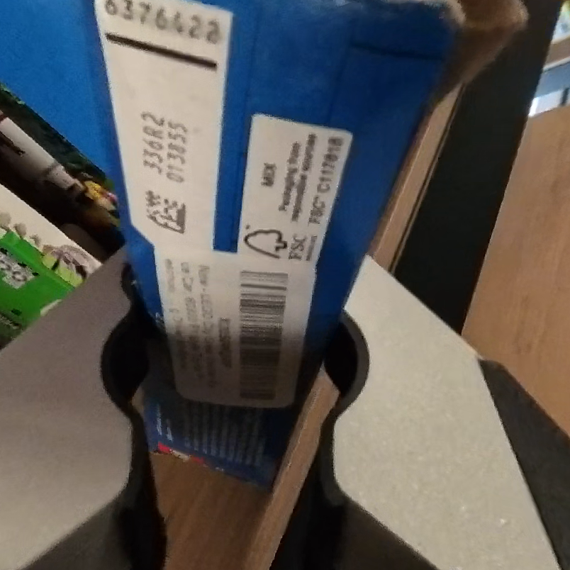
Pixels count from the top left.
Which has more distance from the camera: the spot at (127, 418) or the spot at (302, 61)?
Answer:
I think the spot at (127, 418).
camera to the spot at (113, 275) distance pls
In inches, please.
Answer:
Its depth is about 4.5 inches.
Report the point-to-point distance between the spot at (230, 282) and the spot at (546, 551). In inches, please.
Answer:
Estimated: 2.1 inches.
When you look at this photo, can you tell me which of the two, the spot at (400, 344) or the spot at (546, 551), is positioned farther away from the camera that took it?
Answer:
That would be the spot at (400, 344).
Distance of the spot at (230, 282) from the lens, in inches?
Answer:
It's roughly 3.5 inches from the lens.
The spot at (302, 61) from the spot at (127, 418), distance, in inches?
Answer:
Best guess: 2.1 inches.
If you measured straight from the spot at (400, 344) to the spot at (113, 275) with a ruler, what would you get, in inches?
Answer:
Estimated: 2.3 inches.
